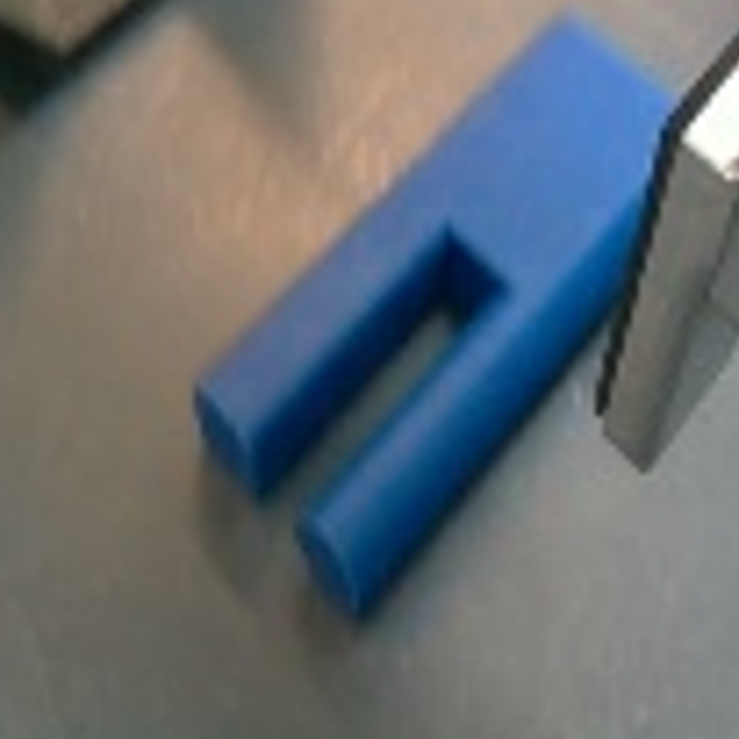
> The spot at pixel (240, 154) and the spot at pixel (721, 649): which one is nearer to the camera?
The spot at pixel (721, 649)
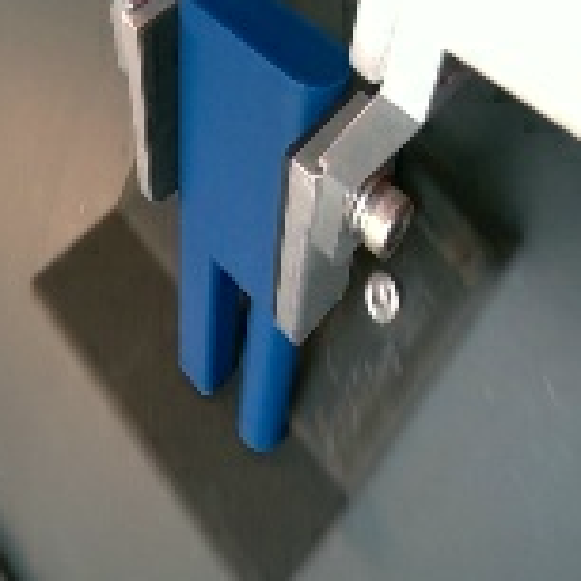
> The spot at pixel (510, 1) and the spot at pixel (89, 552): which one is nearer to the camera?
The spot at pixel (510, 1)
